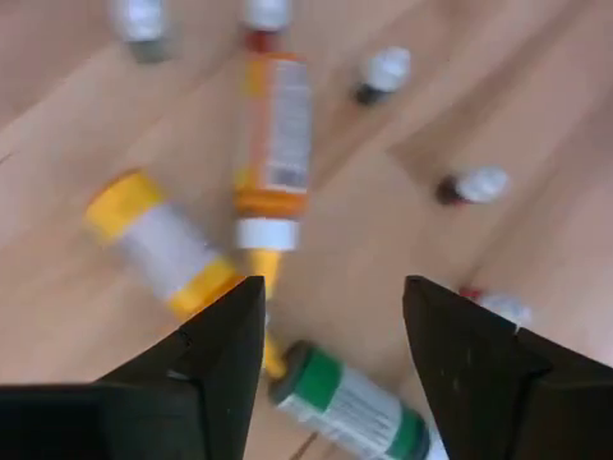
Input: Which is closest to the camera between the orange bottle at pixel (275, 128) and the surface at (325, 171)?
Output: Looking at the orange bottle at pixel (275, 128) and the surface at (325, 171), what sits nearer the lens is the orange bottle at pixel (275, 128).
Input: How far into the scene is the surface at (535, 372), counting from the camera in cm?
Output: In this image, the depth of the surface at (535, 372) is roughly 6.2 centimeters.
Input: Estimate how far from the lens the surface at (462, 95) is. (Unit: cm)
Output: The estimated depth of the surface at (462, 95) from the camera is 25.4 centimeters.
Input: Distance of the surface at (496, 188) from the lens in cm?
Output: From where the picture was taken, the surface at (496, 188) is about 21.0 centimeters away.
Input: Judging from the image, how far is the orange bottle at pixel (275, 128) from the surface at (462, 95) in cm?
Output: From the orange bottle at pixel (275, 128) to the surface at (462, 95) it is 13.2 centimeters.
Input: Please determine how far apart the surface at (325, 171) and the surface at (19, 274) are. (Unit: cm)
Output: Measured point to point, the surface at (325, 171) and the surface at (19, 274) are 16.1 centimeters apart.
